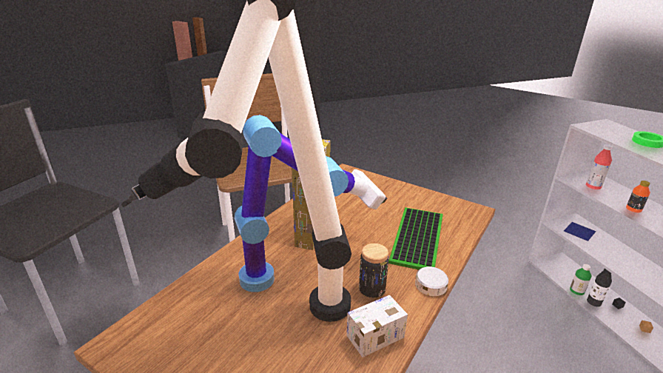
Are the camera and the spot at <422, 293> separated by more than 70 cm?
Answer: yes
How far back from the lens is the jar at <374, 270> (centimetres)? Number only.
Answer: 104.6
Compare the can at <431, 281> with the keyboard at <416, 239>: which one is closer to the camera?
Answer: can
